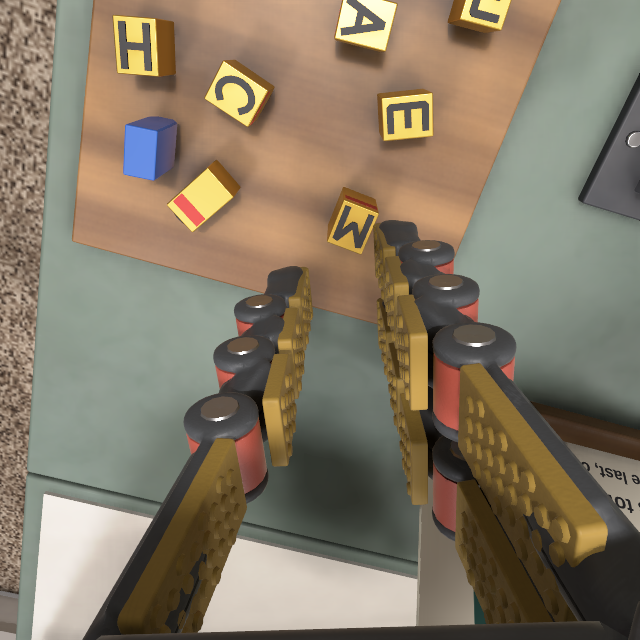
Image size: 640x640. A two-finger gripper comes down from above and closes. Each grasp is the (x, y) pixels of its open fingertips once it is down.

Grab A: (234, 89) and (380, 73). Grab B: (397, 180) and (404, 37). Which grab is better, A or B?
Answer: B

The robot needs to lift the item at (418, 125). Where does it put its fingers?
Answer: [[354, 115], [450, 110]]

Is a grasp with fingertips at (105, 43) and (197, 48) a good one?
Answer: Yes

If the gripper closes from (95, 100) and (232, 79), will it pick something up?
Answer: No

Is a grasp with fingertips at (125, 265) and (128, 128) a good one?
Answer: No

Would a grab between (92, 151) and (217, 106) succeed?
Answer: Yes

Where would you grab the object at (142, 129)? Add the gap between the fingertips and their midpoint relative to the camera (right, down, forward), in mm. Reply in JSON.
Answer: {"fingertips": [[121, 134], [198, 151]], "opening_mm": 37, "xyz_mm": [-76, -84, 264]}

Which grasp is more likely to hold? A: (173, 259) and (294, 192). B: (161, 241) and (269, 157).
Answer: B

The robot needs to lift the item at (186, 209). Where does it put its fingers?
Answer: [[169, 221], [247, 162]]

